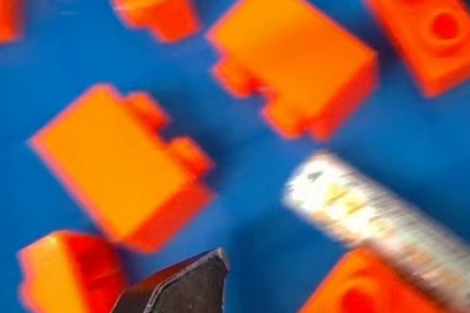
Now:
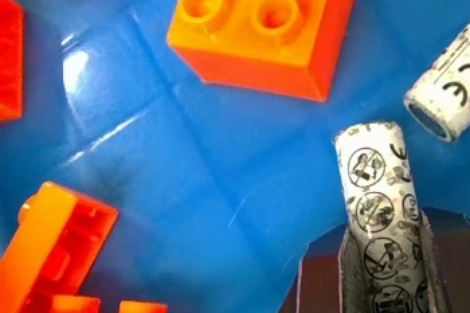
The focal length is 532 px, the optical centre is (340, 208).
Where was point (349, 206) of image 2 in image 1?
moved
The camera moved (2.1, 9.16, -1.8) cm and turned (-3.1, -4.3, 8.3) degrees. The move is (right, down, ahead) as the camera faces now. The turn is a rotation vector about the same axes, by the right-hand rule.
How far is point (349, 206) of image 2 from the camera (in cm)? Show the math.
In image 1: it moved, so can't triangulate
Depth by eye ≈ 10.0 cm
